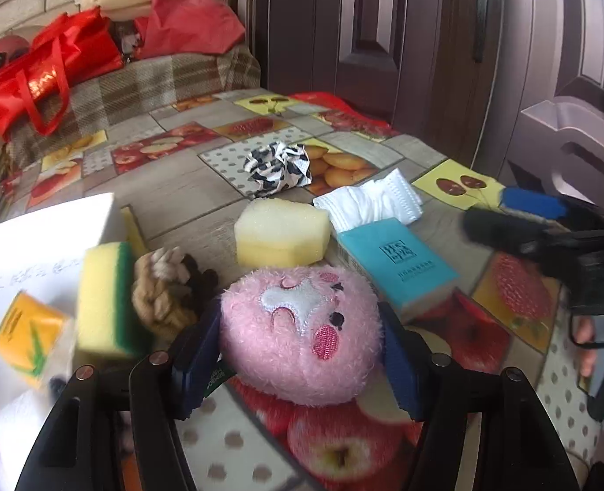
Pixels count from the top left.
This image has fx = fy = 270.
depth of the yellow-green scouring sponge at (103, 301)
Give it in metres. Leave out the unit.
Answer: 0.105
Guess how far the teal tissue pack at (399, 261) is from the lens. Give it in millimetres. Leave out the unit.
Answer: 156
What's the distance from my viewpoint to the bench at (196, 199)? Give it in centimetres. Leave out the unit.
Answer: 24.9
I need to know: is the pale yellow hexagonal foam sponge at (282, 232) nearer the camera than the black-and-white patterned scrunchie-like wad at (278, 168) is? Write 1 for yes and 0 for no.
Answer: 1
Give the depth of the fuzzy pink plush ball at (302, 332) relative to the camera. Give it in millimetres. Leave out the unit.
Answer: 95
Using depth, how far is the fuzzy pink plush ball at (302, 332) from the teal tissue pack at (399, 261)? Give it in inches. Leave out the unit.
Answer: 3.4
